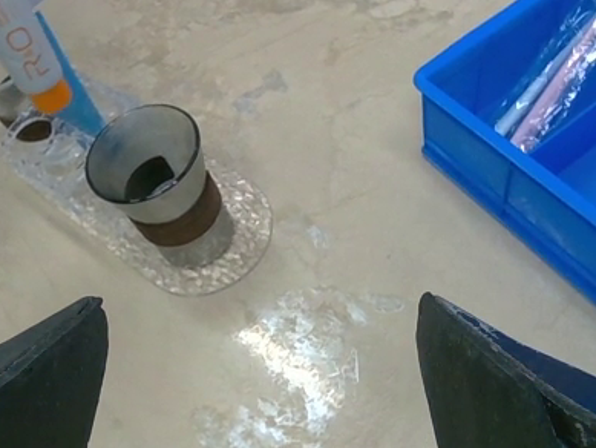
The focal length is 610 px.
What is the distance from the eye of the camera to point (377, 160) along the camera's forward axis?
0.497 meters

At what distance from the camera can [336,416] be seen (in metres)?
0.397

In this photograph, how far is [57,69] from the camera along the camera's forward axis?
40.8cm

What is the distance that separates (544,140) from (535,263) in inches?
3.47

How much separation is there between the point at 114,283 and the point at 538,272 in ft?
1.058

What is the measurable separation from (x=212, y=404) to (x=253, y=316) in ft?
0.228

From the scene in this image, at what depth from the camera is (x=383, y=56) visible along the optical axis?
556mm

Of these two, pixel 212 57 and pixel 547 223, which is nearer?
pixel 547 223

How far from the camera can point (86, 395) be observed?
0.128 meters

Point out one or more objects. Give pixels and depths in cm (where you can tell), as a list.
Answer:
- toothbrush (80, 108)
- bin (559, 227): 38.0 cm
- cup (158, 204): 38.6 cm
- table (345, 59): 56.3 cm

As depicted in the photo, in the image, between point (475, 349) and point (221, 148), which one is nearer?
point (475, 349)

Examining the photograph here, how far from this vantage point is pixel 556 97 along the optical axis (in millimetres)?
441

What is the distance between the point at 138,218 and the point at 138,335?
0.103 m

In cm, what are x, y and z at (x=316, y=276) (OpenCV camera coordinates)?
(1.3, 4.0, 45.3)

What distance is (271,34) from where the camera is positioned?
0.601 m

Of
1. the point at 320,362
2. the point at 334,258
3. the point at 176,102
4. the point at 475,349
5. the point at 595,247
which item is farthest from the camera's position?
the point at 176,102

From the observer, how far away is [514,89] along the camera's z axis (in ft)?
1.536

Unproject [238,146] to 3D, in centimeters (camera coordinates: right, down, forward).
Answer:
(-5.4, -6.8, 53.4)
